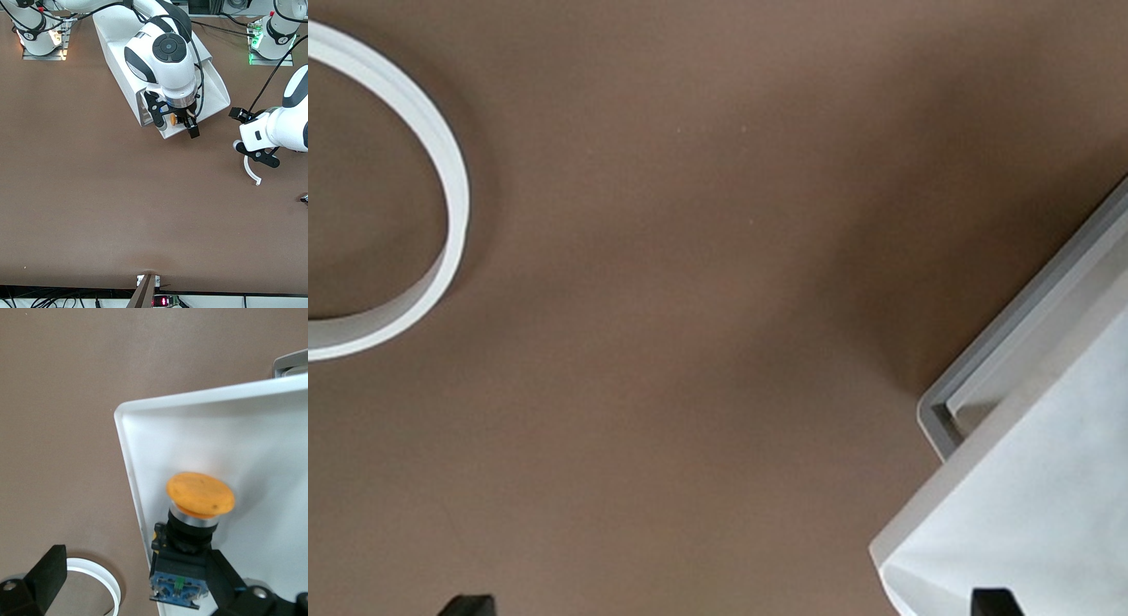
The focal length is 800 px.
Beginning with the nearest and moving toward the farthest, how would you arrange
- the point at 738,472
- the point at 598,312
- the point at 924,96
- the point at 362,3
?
the point at 362,3 → the point at 924,96 → the point at 598,312 → the point at 738,472

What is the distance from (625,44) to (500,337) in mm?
170

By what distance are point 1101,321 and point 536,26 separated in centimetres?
27.1

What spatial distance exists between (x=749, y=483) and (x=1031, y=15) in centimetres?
32.9

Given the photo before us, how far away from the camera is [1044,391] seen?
288 millimetres

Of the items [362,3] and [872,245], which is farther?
[872,245]

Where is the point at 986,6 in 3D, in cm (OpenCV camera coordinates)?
(13.7, -15.3, 39.6)

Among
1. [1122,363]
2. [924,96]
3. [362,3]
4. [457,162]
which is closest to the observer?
[1122,363]

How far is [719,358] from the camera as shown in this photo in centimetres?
47.6

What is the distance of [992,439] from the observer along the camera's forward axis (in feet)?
0.988

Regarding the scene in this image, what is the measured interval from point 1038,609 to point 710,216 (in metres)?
0.249

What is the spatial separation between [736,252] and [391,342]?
0.187m

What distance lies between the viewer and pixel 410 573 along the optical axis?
0.515m

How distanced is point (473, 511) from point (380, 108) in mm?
249

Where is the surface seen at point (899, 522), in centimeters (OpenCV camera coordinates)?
(7.5, 8.8, 32.5)

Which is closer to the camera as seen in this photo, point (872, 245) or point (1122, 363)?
point (1122, 363)

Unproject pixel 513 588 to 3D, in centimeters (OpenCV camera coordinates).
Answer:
(-13.3, 18.4, 53.8)

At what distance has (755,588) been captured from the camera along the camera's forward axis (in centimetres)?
58.4

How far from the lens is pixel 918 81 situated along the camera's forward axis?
41.0 centimetres

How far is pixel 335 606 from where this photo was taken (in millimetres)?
518

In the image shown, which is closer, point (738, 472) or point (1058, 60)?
point (1058, 60)

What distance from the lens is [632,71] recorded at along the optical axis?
383 mm

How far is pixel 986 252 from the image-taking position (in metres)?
0.472
